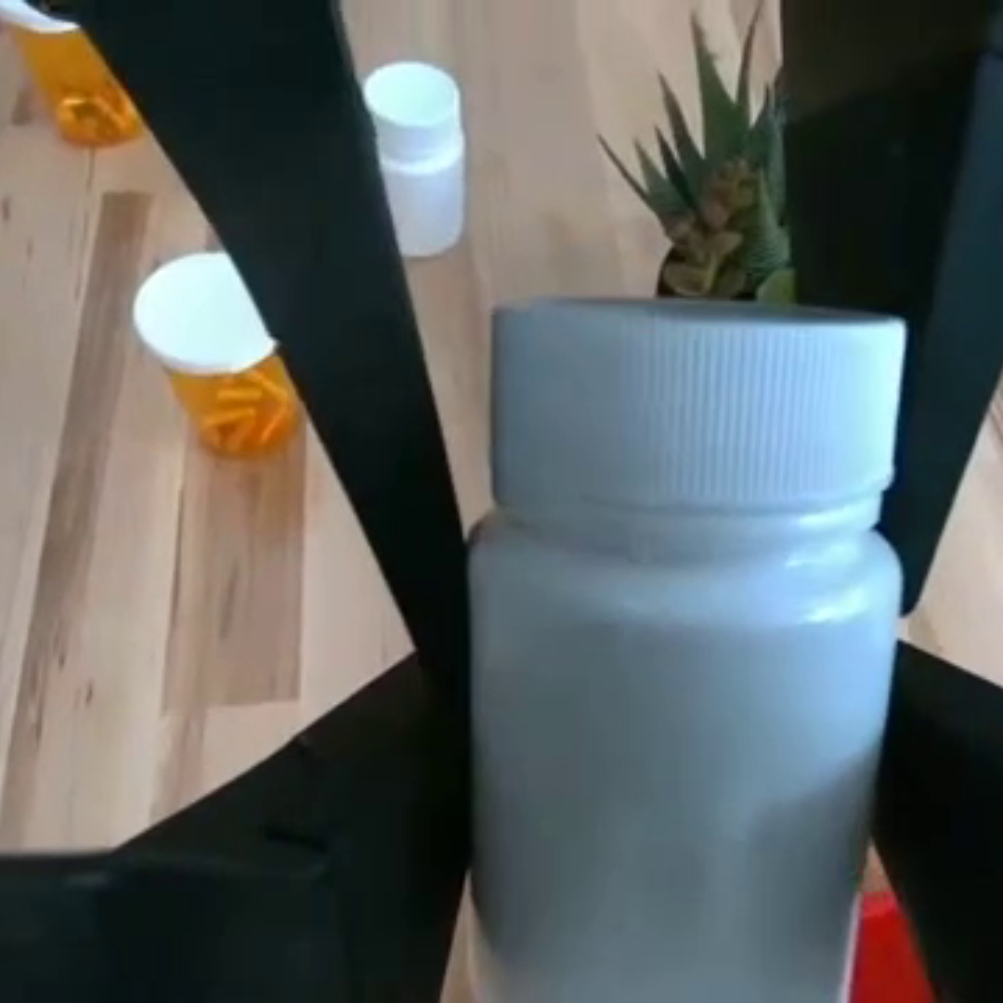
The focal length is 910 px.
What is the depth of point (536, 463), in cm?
6.9
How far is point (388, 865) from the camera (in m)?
0.070
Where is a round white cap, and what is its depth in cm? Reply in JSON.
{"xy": [199, 324], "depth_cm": 28.4}
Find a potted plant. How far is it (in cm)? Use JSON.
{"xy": [706, 179], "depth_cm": 30.9}
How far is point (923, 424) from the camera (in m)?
0.083
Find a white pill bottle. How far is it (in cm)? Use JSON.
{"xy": [689, 575], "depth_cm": 6.6}
